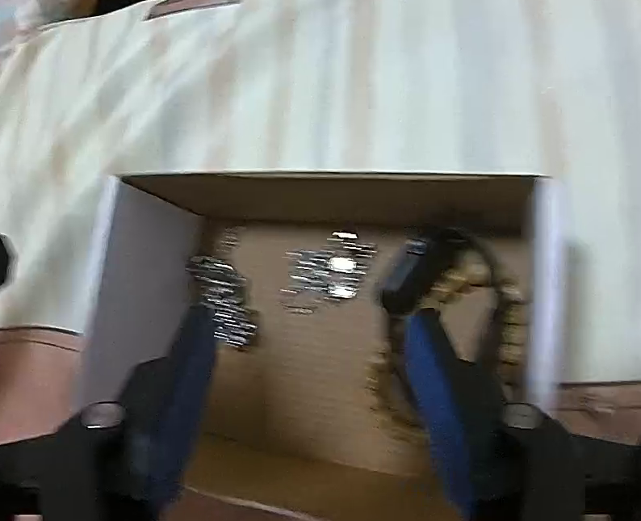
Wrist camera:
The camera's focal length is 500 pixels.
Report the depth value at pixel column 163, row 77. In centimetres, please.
28.8 cm
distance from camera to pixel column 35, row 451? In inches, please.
2.9 in
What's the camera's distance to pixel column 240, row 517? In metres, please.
0.232 m
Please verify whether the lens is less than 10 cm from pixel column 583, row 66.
No
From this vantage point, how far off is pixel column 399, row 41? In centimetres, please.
24.3 cm
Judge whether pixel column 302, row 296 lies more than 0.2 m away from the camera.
Yes
